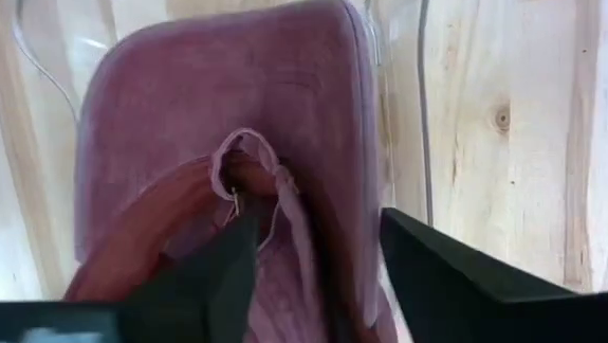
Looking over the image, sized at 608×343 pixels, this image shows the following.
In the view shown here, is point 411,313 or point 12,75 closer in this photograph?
point 411,313

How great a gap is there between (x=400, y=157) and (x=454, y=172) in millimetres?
35

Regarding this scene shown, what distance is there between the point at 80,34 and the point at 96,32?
1.4 cm

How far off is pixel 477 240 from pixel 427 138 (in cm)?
7.6

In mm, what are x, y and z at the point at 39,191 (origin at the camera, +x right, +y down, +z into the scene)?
(-227, 17, 286)

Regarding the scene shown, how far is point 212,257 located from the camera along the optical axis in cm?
7.3

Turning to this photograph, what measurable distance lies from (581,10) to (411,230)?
0.656 feet

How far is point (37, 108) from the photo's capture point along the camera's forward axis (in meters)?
0.271

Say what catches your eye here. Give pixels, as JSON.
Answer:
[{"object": "strap", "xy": [286, 206]}]

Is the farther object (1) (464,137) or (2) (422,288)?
(1) (464,137)

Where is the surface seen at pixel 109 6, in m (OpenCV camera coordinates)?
(-0.143, -0.121, 0.245)

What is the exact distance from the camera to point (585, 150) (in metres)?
0.210

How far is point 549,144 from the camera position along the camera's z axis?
0.213 metres

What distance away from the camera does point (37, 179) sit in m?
0.284

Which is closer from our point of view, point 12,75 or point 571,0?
point 571,0

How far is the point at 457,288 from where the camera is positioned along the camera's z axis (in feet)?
0.221

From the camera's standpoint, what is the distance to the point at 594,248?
218 mm

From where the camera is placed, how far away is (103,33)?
25.0cm
